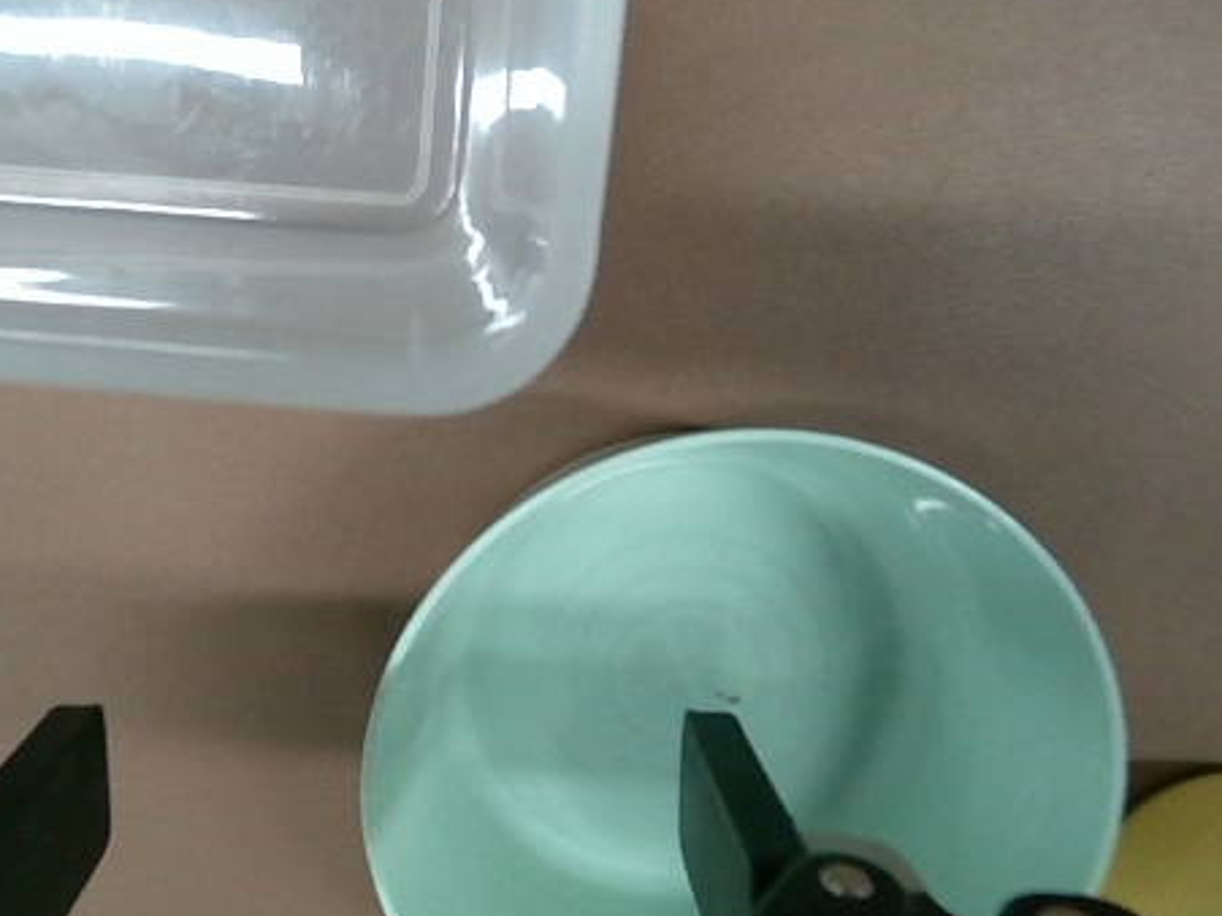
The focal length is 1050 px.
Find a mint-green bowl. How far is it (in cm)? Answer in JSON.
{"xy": [814, 586], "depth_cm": 19.8}
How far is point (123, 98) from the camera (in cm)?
18.4
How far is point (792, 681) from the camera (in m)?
0.203
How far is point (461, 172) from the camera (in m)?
0.187
